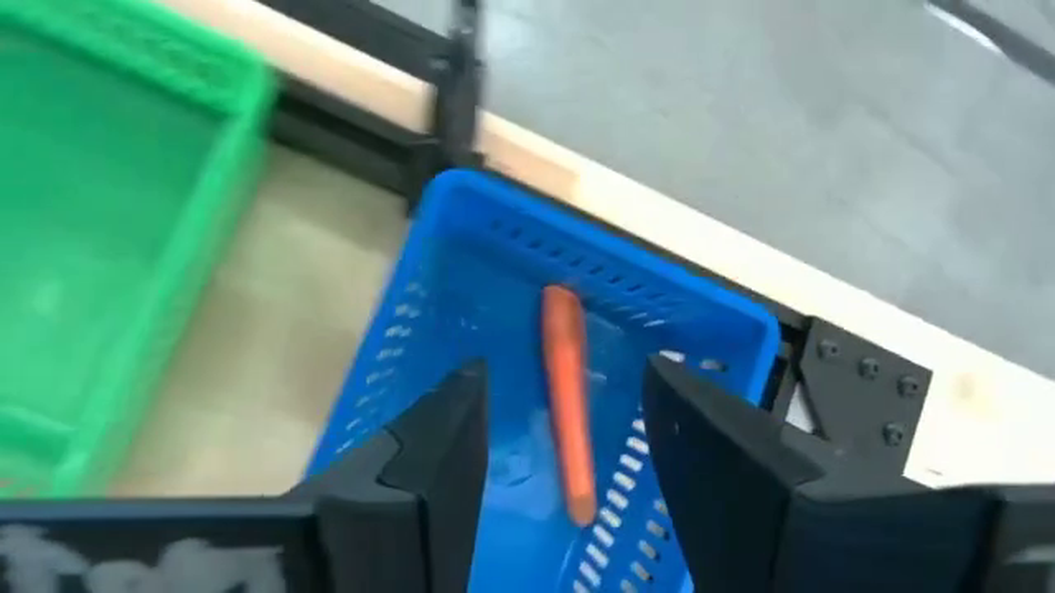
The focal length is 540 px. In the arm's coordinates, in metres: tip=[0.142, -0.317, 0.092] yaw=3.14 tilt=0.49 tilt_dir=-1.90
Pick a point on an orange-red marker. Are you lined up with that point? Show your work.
Orange-red marker: pixel (566, 396)
Where the gripper would land: (511, 366)
Error right in the picture ~ 0.019 m
Error up in the picture ~ -0.011 m
Picture right, in the arm's axes = (cos(yaw), sin(yaw)) = (cos(3.14), sin(3.14)) = (-1.000, 0.002)
Picture up, in the arm's axes = (-sin(yaw), cos(yaw)) = (-0.002, -1.000)
Move = error right * picture right + error up * picture up = 0.019 * (-1.000, 0.002) + (-0.011) * (-0.002, -1.000) = (-0.019, 0.011) m
Target = tip + move = (0.142, -0.317) + (-0.019, 0.011) = (0.123, -0.306) m
Distance to move = sqrt((-0.019)**2 + 0.011**2) = 0.022 m
Lined up (within 0.02 m)? 0.022 >= 0.02, so no
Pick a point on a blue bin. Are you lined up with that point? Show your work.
Blue bin: pixel (493, 282)
Where the gripper would land: (511, 366)
Error right in the picture ~ -0.007 m
Error up in the picture ~ 0.031 m
Picture right, in the arm's axes = (cos(yaw), sin(yaw)) = (cos(3.14), sin(3.14)) = (-1.000, 0.002)
Picture up, in the arm's axes = (-sin(yaw), cos(yaw)) = (-0.002, -1.000)
Move = error right * picture right + error up * picture up = -0.007 * (-1.000, 0.002) + 0.031 * (-0.002, -1.000) = (0.007, -0.031) m
Target = tip + move = (0.142, -0.317) + (0.007, -0.031) = (0.149, -0.348) m
Distance to move = sqrt(0.007**2 + (-0.031)**2) = 0.032 m
Lined up (within 0.02 m)? 0.032 >= 0.02, so no
